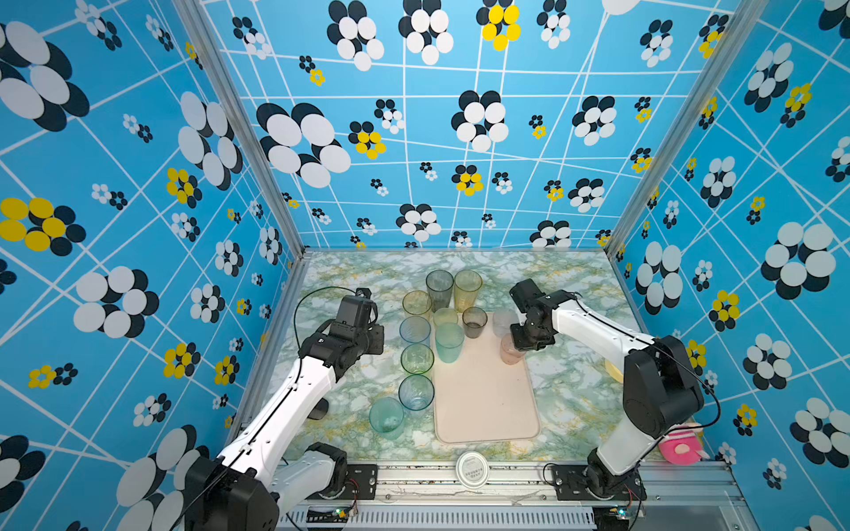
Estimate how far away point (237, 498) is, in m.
0.377
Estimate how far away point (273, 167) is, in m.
1.008
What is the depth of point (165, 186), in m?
0.669
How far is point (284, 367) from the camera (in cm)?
93.8
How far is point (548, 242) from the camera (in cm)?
125.6
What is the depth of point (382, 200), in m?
1.103
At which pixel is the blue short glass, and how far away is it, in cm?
(413, 329), 93.3 cm
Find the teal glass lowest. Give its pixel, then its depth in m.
(387, 417), 0.844 m
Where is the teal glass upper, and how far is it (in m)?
(450, 341), 0.870 m
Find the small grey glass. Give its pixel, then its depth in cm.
(474, 317), 99.6 cm
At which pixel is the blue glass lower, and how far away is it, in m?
(415, 395), 0.858 m
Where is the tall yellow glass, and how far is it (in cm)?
(466, 289), 94.8 cm
